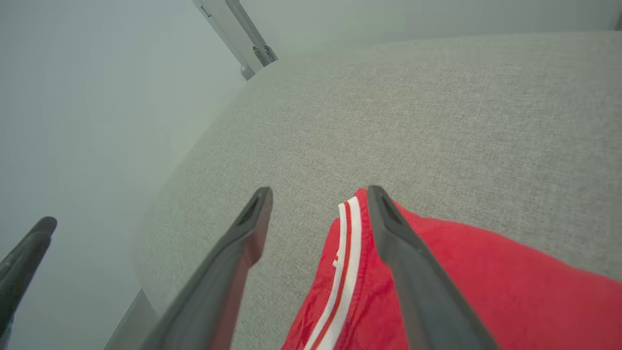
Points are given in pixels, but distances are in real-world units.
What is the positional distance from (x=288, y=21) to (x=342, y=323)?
0.87m

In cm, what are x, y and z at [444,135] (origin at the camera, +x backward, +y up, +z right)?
(-21.4, 3.3, 11.9)

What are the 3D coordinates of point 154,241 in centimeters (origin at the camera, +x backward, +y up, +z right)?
(-36.3, -10.6, -24.1)

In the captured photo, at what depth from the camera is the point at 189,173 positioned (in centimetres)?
41.5

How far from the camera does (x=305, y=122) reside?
1.053 ft

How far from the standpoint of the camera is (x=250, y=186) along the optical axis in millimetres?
304

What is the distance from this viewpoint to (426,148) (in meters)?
0.21

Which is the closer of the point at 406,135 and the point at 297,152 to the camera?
the point at 406,135

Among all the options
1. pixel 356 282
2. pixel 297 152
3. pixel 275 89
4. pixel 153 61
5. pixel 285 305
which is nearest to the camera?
pixel 356 282

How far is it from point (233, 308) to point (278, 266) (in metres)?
0.17

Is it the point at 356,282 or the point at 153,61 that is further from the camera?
the point at 153,61

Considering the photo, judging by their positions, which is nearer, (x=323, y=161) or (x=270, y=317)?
(x=270, y=317)

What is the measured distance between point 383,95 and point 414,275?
0.25 metres

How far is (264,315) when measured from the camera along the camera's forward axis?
0.21 metres

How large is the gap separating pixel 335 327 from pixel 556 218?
157 mm

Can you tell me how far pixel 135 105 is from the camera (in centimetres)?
68.1

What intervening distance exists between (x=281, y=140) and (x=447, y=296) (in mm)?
286

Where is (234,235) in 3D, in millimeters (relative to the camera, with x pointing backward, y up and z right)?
(-80, -21, -26)

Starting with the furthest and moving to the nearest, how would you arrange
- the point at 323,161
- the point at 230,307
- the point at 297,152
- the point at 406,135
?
the point at 297,152
the point at 323,161
the point at 406,135
the point at 230,307

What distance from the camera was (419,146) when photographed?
0.22 meters

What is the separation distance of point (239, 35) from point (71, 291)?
3.210 ft

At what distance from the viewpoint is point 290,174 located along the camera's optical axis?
280 millimetres

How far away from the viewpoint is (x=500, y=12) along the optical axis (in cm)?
47.1
